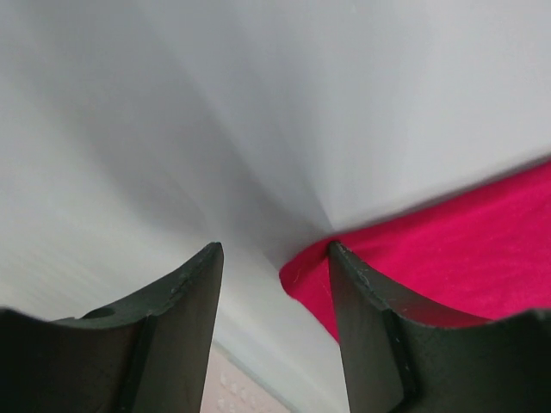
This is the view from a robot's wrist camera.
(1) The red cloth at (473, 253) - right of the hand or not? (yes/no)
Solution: Yes.
